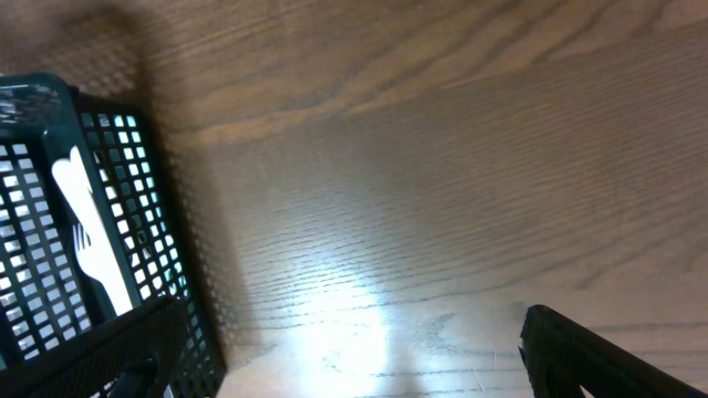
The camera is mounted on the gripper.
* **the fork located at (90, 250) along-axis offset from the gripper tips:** 19 centimeters
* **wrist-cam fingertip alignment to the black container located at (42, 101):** 21 centimeters left / 3 centimeters up
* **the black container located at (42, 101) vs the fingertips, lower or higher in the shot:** higher
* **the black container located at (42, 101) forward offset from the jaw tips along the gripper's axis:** 18 centimeters
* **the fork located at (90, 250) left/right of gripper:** left
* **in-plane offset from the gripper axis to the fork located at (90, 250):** 23 centimeters left / 10 centimeters down
